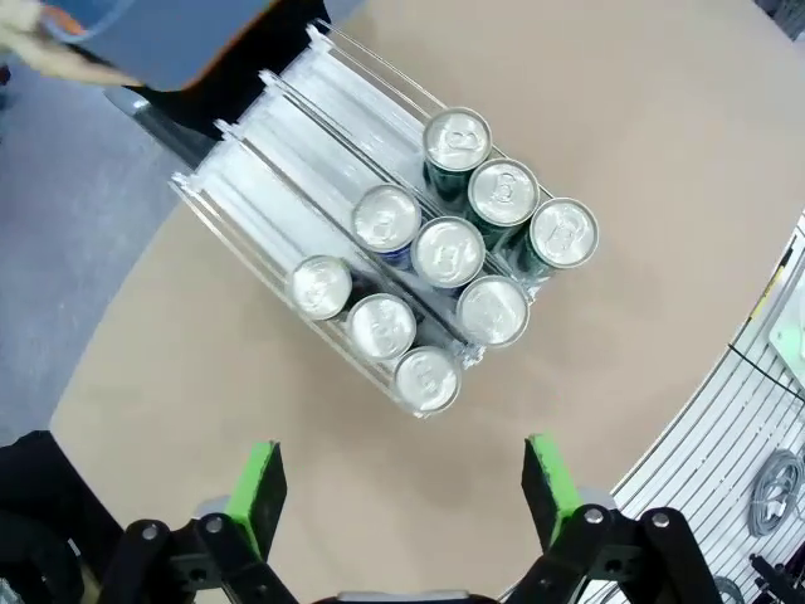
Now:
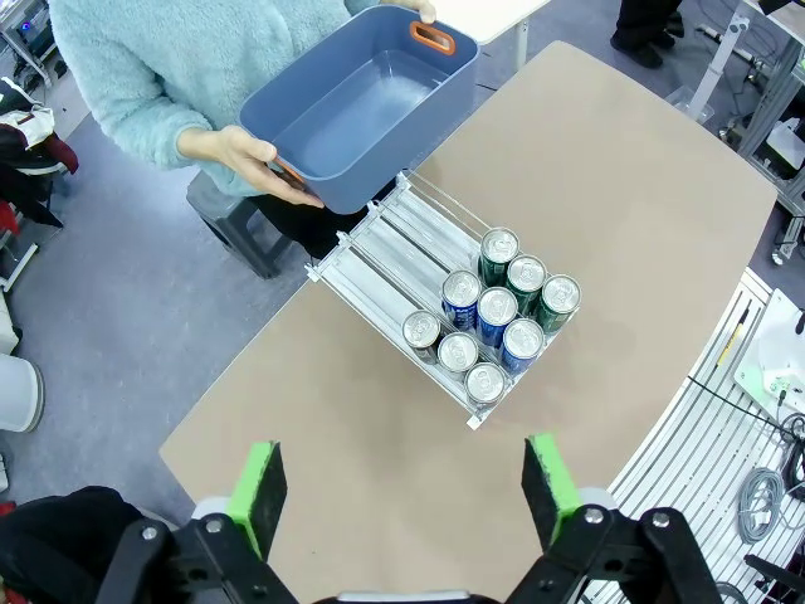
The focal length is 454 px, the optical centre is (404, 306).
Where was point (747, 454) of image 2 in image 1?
[771, 433]
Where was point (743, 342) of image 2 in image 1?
[783, 291]
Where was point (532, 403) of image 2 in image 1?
[506, 380]
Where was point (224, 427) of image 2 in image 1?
[103, 401]
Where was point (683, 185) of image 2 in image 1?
[733, 73]
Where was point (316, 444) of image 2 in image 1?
[207, 428]
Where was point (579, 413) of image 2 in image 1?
[573, 397]
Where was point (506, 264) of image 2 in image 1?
[467, 175]
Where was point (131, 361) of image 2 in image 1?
[67, 280]
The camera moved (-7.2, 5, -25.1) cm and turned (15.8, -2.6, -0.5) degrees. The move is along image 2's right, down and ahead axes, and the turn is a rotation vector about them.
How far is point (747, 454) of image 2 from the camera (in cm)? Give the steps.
Match in image 1: (771, 433)
Lens distortion: too large to triangulate
Depth by eye ~ 69.0 cm
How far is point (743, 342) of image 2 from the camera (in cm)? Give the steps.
Match in image 1: (783, 291)
Lens distortion: too large to triangulate
Depth by eye ~ 75.5 cm
